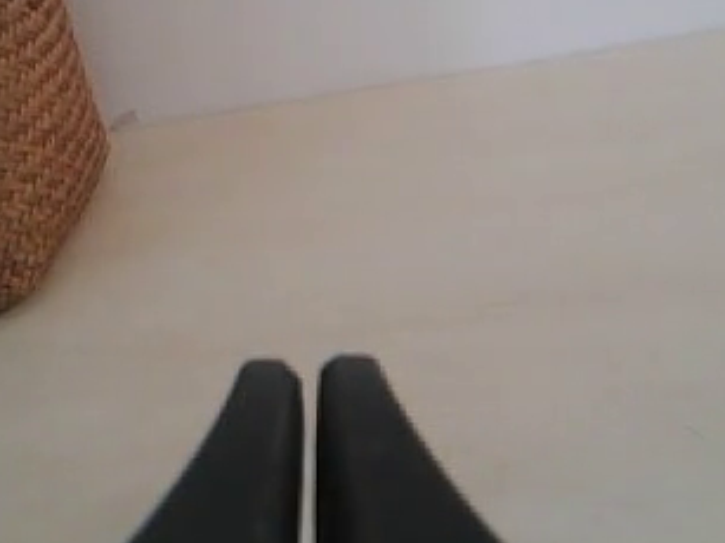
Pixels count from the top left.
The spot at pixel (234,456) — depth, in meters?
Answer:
Somewhere near 0.096 meters.
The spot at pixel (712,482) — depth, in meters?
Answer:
Somewhere near 0.371 meters.
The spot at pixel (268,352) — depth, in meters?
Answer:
Somewhere near 0.473 meters.
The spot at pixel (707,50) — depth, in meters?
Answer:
Somewhere near 0.621 meters.
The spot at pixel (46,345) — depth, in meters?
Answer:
Somewhere near 0.512 meters.
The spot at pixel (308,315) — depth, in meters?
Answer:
Somewhere near 0.489 meters.
